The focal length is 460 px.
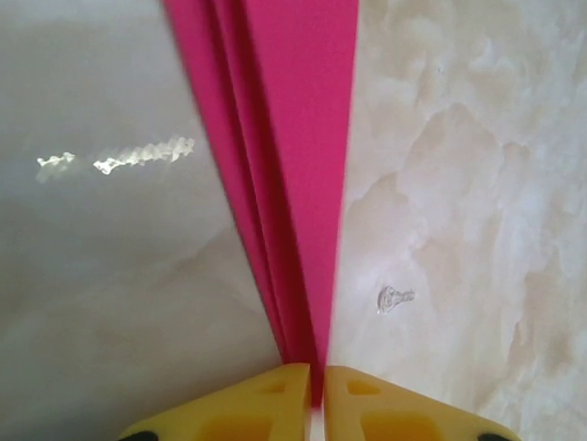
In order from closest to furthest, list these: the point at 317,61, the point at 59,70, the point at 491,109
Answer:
the point at 59,70, the point at 317,61, the point at 491,109

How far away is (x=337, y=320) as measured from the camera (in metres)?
0.101

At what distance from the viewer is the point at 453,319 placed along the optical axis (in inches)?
5.13

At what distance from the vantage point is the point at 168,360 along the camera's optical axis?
0.252 ft

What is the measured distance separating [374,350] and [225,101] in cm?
6.9

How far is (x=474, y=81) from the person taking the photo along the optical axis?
0.407 ft

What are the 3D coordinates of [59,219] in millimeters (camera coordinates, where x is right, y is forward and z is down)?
(-33, 64, 0)

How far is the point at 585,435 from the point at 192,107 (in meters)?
0.248

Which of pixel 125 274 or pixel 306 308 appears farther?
pixel 306 308

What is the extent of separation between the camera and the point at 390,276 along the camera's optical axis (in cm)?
11.0

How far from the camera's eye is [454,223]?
12.5 cm

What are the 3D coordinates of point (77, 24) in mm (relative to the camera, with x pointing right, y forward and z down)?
(-30, 63, -27)

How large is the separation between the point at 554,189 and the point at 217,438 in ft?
0.491

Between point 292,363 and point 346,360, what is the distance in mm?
18

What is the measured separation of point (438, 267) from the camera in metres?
0.123

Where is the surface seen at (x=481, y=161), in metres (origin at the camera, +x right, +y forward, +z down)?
(0.055, 0.131, -0.017)

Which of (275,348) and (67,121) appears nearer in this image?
(67,121)

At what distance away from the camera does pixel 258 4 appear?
0.078 metres

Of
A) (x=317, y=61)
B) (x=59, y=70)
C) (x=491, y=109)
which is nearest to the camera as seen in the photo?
(x=59, y=70)

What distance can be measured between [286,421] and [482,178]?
0.096m

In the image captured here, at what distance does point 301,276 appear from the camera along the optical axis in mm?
89

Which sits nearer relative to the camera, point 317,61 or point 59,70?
point 59,70
